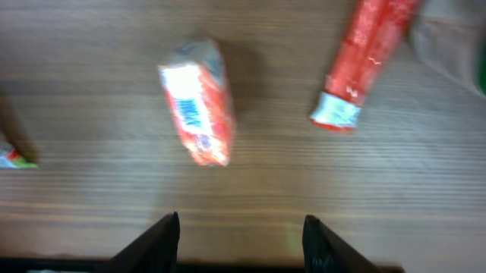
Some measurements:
The gripper-frame move from the fingertips to the red packet at [382, 15] is nine centimetres right, eight centimetres up and nine centimetres forward.
